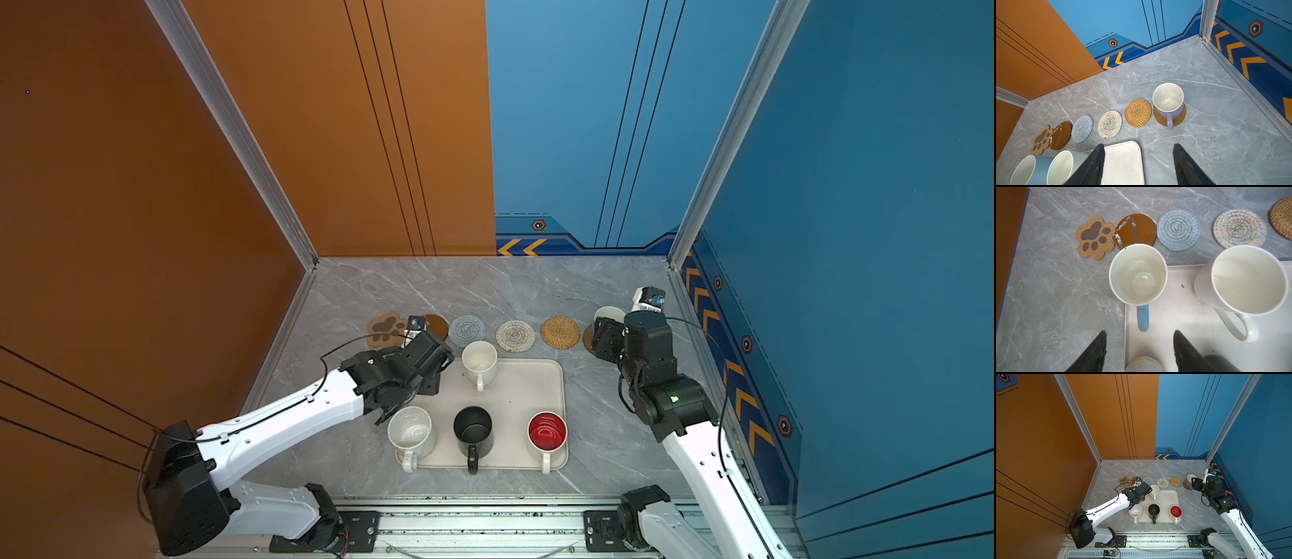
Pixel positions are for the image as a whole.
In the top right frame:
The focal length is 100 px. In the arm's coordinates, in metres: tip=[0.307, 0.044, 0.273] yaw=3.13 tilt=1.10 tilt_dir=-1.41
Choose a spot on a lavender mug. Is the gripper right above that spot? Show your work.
Lavender mug: pixel (1168, 99)
Going straight down, the gripper lands at: (1168, 160)
Error right in the image: about 0.027 m
Error up in the image: about 0.167 m
Image right, in the arm's axes = (cos(yaw), sin(yaw)) = (cos(3.13), sin(3.13)) = (-1.000, 0.012)
Image up, in the arm's axes = (-sin(yaw), cos(yaw)) = (-0.012, -1.000)
Move = error right * image right + error up * image up = 0.027 * (-1.000, 0.012) + 0.167 * (-0.012, -1.000) = (-0.029, -0.167) m
New position = tip + move = (0.307, 0.044) + (-0.029, -0.167) = (0.278, -0.123) m
Length of the move = sqrt((-0.029)^2 + (-0.167)^2) = 0.169 m
Lined up (within 0.02 m)? 0.169 >= 0.02, so no
